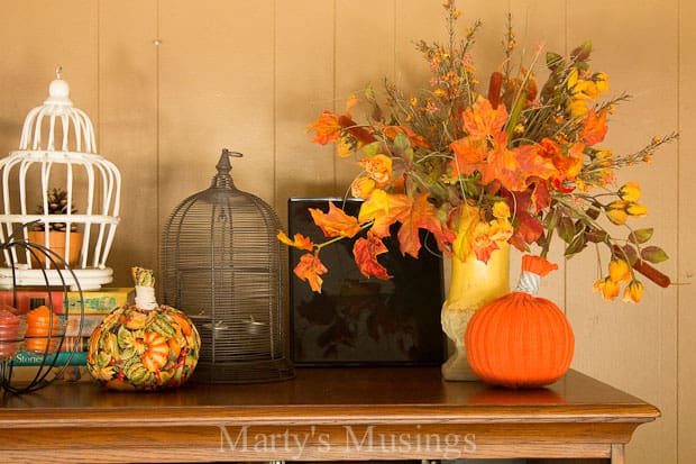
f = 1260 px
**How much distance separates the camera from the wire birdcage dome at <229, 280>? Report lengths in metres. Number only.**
2.214

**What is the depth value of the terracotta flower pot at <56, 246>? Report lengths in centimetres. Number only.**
216.1

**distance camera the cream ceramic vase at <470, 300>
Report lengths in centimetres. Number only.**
208.7

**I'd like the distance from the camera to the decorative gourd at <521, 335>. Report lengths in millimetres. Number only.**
1948

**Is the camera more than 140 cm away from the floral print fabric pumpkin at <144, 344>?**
yep

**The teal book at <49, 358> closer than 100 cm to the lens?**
nope

